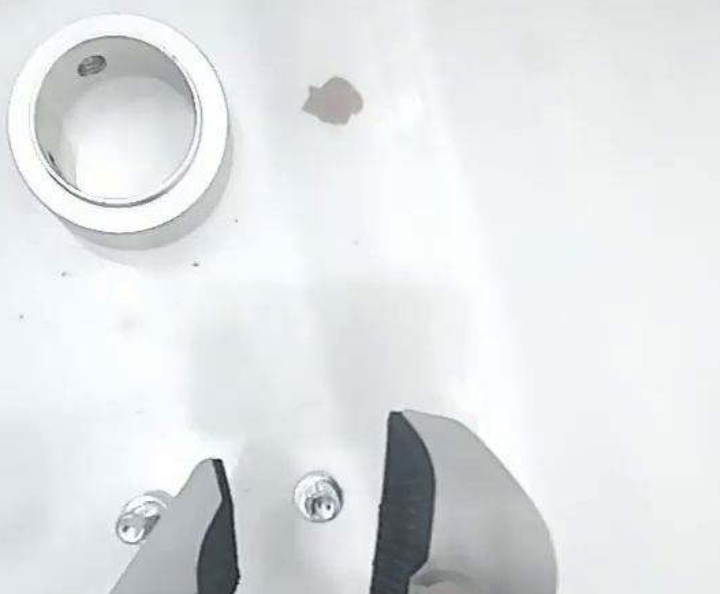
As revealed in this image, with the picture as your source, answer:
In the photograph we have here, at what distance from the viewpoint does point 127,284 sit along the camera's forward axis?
0.542 feet

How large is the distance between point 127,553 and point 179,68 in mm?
117

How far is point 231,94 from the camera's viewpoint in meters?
0.17

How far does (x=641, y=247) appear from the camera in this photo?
181 mm

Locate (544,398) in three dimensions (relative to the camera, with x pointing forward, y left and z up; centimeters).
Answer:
(17.2, -4.7, -2.7)

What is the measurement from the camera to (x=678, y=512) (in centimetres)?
17.2

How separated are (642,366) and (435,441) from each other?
90 millimetres

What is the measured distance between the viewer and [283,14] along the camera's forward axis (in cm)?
17.8

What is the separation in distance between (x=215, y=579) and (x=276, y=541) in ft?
0.22

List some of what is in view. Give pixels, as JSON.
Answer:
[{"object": "metal ring", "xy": [120, 127]}]

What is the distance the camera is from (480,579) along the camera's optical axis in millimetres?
90

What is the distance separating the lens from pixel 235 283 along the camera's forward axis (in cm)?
16.8

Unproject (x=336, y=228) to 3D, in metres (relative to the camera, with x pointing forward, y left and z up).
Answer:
(0.172, 0.007, 0.016)

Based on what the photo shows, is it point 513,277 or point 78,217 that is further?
point 513,277

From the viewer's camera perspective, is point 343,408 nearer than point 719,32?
Yes

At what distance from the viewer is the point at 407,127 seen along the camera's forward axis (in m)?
0.18
